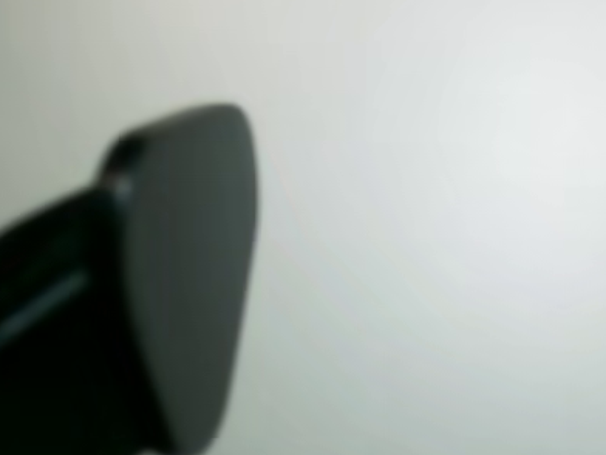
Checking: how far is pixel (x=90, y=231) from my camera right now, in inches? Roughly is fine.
3 in
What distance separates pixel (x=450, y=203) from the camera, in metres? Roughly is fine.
0.24 m
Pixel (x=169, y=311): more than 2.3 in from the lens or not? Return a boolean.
true
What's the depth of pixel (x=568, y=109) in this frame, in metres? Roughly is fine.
0.24 m
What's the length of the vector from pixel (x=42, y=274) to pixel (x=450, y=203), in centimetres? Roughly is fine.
18 cm
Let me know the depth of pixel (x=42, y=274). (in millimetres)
79 mm
